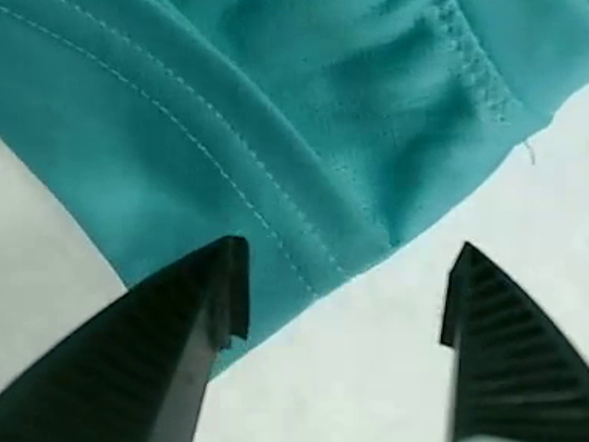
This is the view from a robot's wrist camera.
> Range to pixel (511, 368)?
3.8 in
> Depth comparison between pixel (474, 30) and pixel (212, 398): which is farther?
pixel (212, 398)
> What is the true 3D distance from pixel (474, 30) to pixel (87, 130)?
3.0 in
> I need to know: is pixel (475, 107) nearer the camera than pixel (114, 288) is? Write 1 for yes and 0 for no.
1
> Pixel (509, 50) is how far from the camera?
4.9 in
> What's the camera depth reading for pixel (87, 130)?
5.3 in
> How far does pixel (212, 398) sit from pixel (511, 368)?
3.5 in
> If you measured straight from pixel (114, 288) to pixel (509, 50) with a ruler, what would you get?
3.8 in
